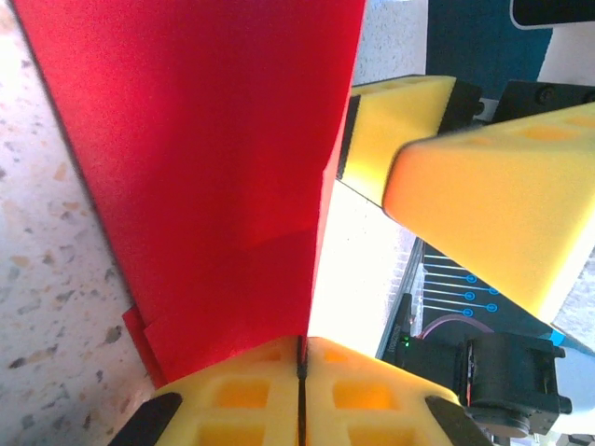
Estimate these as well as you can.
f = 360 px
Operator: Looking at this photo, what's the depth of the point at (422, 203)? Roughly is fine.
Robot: approx. 7 cm
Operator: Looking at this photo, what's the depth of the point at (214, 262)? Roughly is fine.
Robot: approx. 8 cm
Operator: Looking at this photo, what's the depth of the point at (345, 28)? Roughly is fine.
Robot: approx. 7 cm
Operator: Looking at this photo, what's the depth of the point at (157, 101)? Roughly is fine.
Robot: approx. 7 cm
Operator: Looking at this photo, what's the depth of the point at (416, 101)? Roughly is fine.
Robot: approx. 13 cm
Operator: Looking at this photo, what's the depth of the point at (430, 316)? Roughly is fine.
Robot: approx. 72 cm
